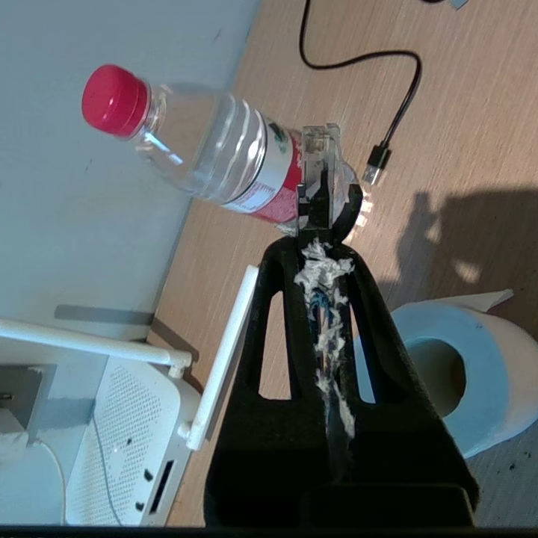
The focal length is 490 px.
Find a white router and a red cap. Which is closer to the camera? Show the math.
White router: pixel (144, 434), depth ≈ 45.1 cm
Red cap: pixel (114, 92), depth ≈ 23.4 cm
Depths: 23.4 < 45.1
Closer: red cap
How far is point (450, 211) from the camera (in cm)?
33.5
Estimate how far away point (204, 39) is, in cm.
45.8
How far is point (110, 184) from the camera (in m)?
0.441
